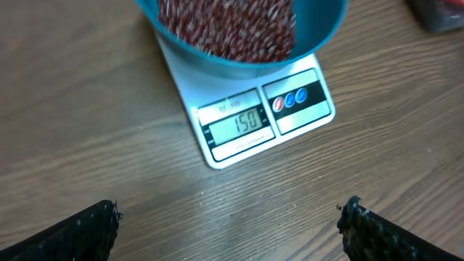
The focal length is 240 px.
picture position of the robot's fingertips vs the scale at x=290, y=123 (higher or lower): lower
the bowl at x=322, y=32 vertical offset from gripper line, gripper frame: 6 centimeters up
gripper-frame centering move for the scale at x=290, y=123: 6 centimeters to the right, 3 centimeters down
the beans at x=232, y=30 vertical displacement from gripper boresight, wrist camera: 6 centimeters up
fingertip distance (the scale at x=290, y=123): 17 centimeters
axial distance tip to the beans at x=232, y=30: 16 centimeters
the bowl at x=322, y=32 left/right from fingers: 7 centimeters to the right
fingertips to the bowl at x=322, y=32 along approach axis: 13 centimeters
